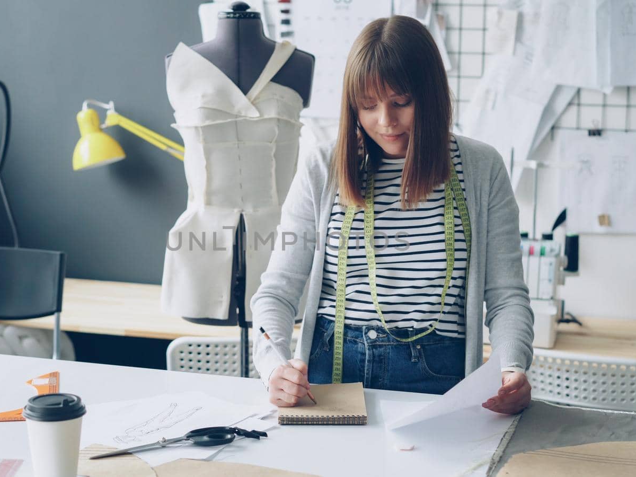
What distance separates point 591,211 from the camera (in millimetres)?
2738

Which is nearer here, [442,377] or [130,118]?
[442,377]

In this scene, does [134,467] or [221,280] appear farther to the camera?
[221,280]

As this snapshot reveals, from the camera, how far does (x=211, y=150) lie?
2071 millimetres

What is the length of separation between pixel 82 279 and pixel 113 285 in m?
0.21

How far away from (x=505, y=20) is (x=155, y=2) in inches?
54.4

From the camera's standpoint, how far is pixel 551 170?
109 inches

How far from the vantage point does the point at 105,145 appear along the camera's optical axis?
2812 millimetres

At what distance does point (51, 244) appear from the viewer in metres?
3.26

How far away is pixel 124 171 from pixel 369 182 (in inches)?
75.8

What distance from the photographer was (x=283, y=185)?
215 cm

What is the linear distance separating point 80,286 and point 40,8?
1.20 meters

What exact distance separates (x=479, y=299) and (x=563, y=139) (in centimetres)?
154

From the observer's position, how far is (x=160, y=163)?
3.07 m

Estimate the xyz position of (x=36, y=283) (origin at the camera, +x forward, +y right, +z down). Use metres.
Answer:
(2.27, -0.88, 0.14)

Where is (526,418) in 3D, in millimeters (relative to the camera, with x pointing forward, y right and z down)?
(1133, 316, 274)

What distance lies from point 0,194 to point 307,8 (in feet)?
5.29

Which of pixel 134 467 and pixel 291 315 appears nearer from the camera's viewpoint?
pixel 134 467

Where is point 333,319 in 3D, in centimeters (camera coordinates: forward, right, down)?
(141, 3, 16)

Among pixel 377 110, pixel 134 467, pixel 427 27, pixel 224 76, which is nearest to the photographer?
pixel 134 467

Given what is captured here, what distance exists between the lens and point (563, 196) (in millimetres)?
2748

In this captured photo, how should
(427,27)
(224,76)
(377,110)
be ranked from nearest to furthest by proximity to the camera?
(377,110) < (224,76) < (427,27)

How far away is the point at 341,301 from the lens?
1393 mm
